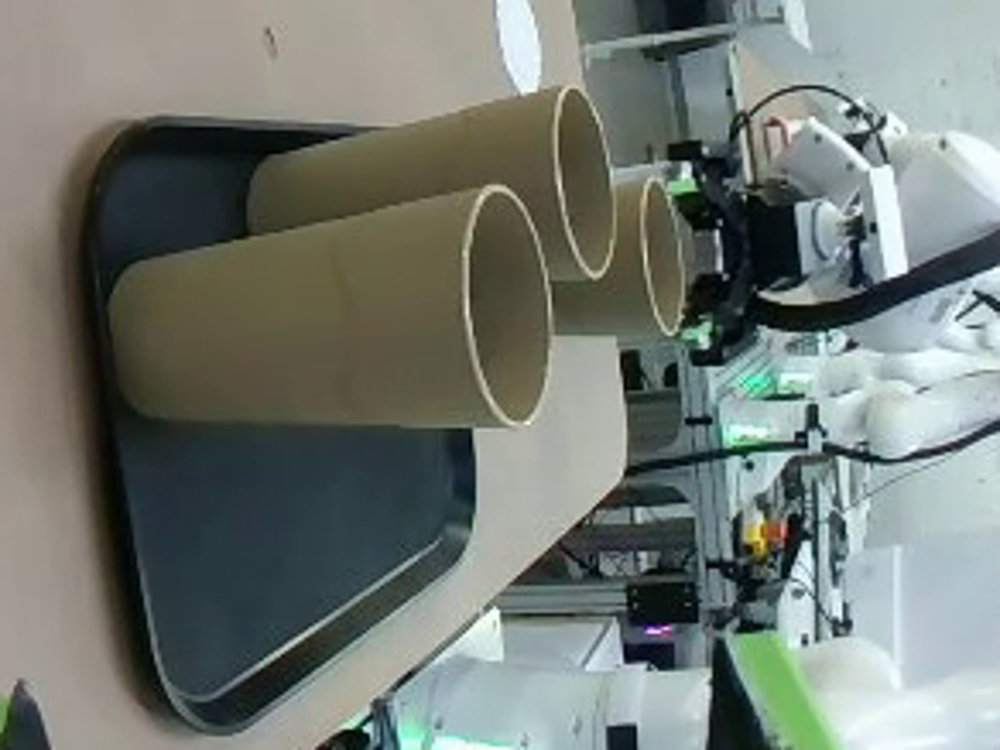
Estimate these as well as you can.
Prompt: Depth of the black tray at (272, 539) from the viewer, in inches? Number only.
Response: 22.4

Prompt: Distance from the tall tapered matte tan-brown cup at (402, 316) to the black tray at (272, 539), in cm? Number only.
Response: 20.8

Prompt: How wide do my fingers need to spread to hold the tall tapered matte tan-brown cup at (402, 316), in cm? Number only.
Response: 7.1

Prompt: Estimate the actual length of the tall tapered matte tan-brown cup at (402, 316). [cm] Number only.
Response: 17.0

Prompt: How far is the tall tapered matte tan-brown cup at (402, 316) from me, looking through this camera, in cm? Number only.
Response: 40.9

